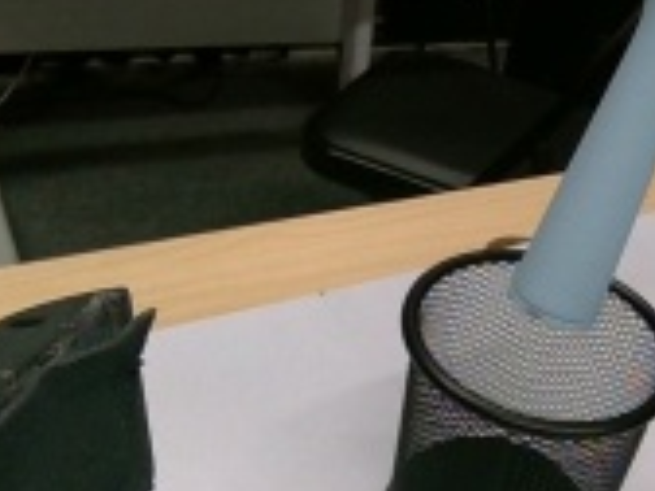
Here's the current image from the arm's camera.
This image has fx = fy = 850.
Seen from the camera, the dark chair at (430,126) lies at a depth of 45 in.
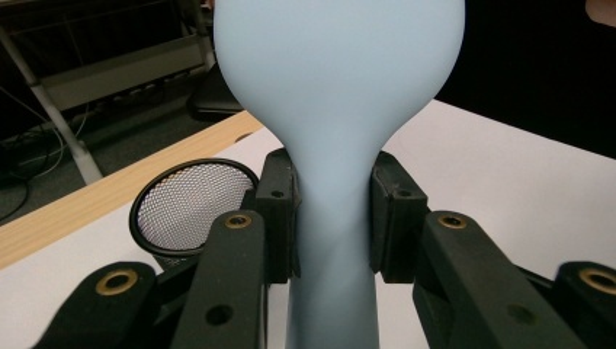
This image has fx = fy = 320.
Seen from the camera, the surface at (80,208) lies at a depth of 15 in.
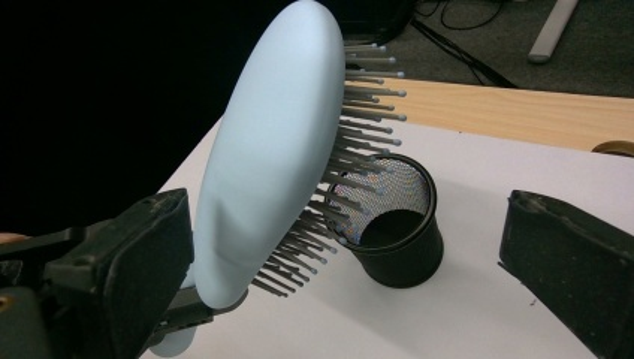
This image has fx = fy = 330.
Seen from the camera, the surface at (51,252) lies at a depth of 6 in.
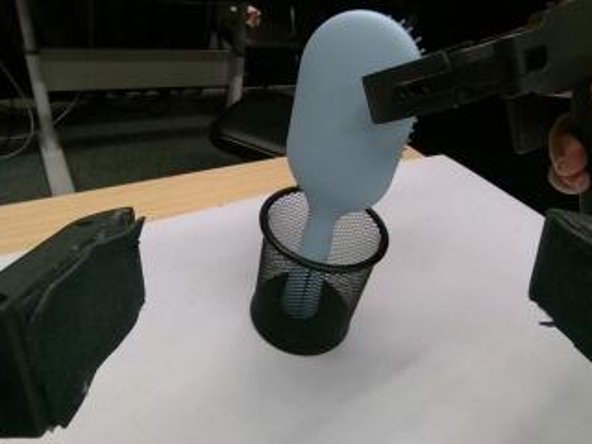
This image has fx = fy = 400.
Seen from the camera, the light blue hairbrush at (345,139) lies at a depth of 9 in.
